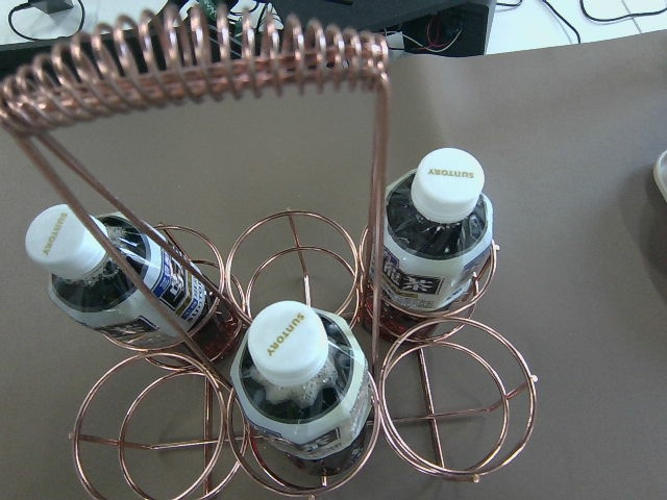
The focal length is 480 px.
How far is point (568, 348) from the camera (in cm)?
39.1
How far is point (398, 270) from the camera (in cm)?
25.8
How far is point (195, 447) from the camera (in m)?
0.375
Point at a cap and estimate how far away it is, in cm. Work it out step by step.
Position in the image: (448, 182)
Opposite edges: (435, 221), (459, 150)
Size in pixels = sqrt((459 - 435)^2 + (221 - 150)^2) = 75 px
Actual size ≈ 3.5 cm
Distance = focal length * actual size / size in pixels = 480 * 3.5 / 75 = 22.4 cm
